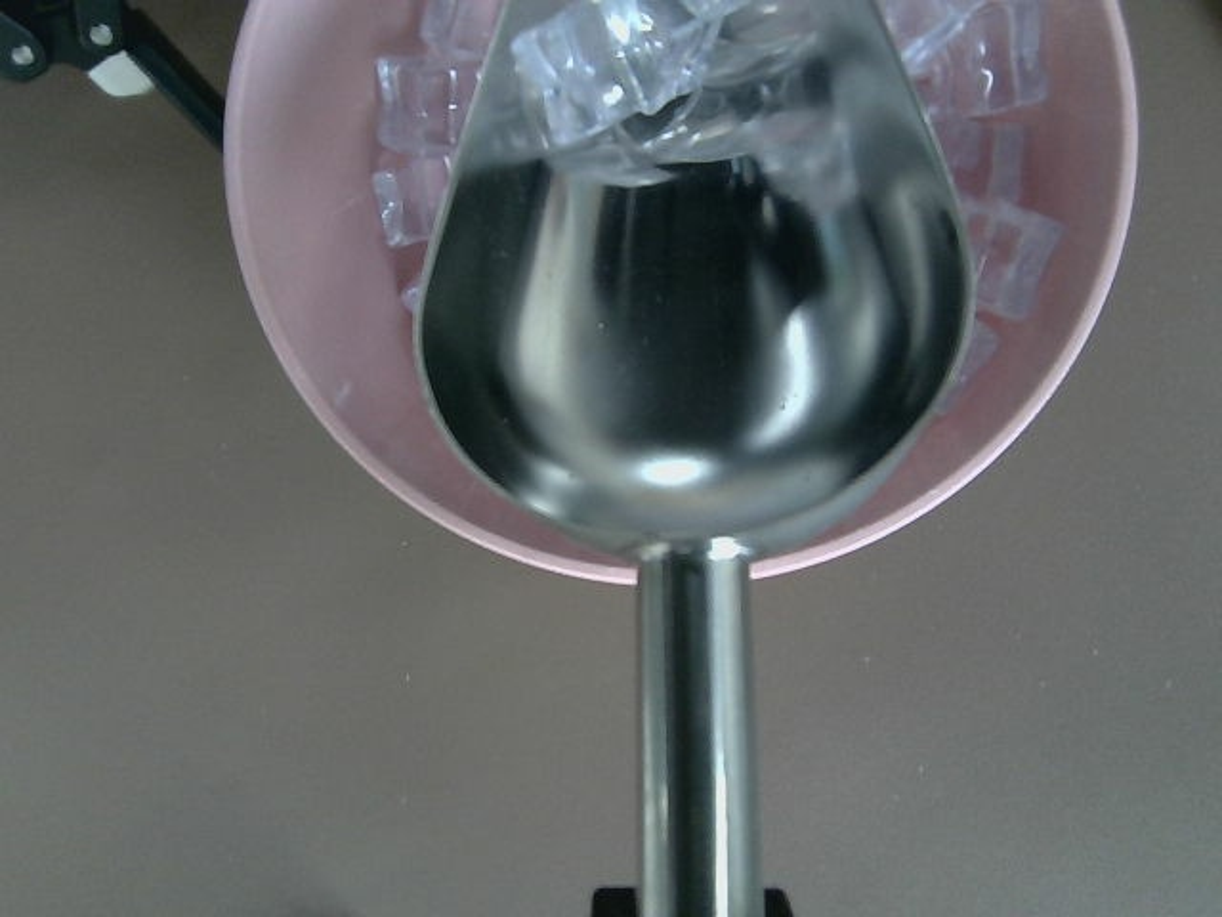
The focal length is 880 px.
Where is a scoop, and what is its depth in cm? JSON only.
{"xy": [690, 362], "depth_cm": 11.9}
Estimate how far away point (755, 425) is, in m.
0.118
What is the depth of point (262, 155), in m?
0.204
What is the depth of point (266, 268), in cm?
19.9
